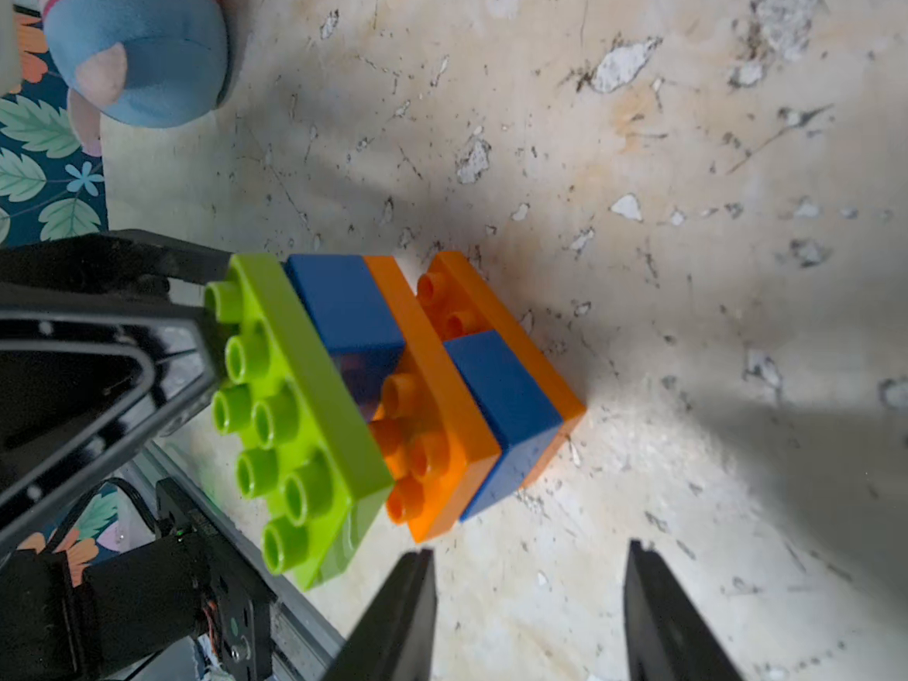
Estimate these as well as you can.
Q1. How big is the green brick at pixel (311, 464) along its longest side in centimeters? Return JSON.
A1. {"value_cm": 6.5}

Q2. Tell me how far it is between the orange oblong plastic brick at pixel (440, 452) and the small blue brick at pixel (523, 419). Answer in centimeters. Return JSON.
A2. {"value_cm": 2.2}

